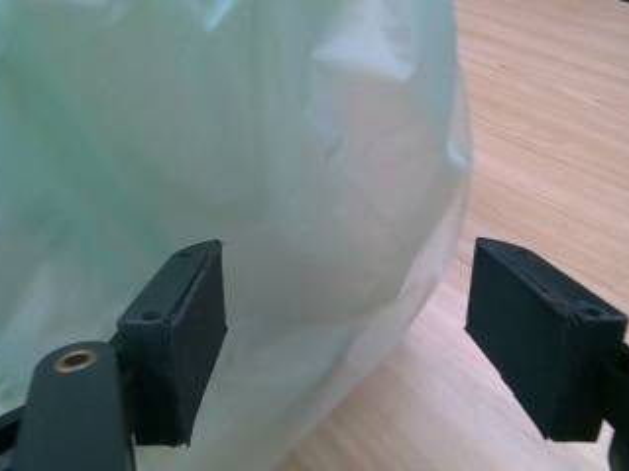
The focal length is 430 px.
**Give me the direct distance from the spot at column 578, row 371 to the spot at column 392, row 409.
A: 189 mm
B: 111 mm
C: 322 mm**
B

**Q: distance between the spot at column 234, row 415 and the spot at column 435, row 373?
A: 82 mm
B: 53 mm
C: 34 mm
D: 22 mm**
A

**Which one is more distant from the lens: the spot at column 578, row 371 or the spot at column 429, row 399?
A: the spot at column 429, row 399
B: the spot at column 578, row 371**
A

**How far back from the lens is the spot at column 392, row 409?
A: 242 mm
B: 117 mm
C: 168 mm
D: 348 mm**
C

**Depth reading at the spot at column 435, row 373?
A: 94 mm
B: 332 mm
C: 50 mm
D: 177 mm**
D

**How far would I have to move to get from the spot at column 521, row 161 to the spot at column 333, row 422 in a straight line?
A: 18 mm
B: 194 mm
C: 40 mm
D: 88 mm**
B

